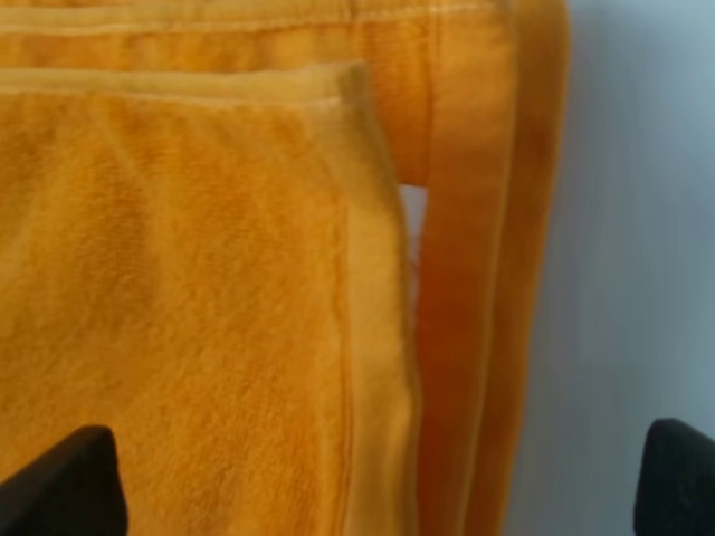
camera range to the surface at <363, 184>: 4.5 inches.
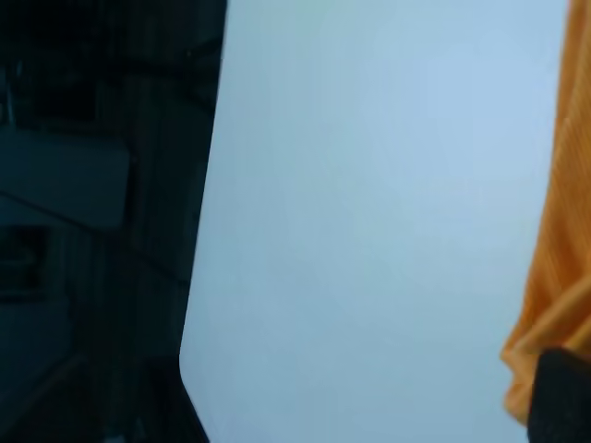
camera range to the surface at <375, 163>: 11.5 inches.
